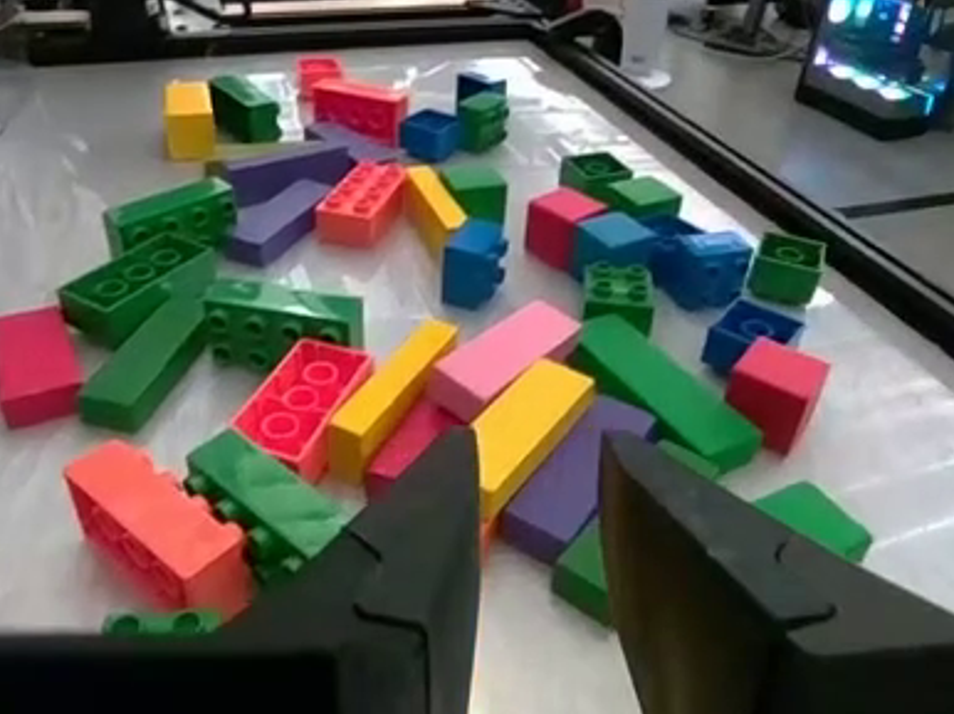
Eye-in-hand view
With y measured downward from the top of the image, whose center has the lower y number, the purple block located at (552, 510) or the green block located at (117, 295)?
the green block
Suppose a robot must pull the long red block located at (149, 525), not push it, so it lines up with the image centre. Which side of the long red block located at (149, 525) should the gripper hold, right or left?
right
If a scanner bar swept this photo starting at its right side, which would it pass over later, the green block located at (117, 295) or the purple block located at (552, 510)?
the green block
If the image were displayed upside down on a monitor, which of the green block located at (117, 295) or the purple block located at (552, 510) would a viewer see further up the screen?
the purple block
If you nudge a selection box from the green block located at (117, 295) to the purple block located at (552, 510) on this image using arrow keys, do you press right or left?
right
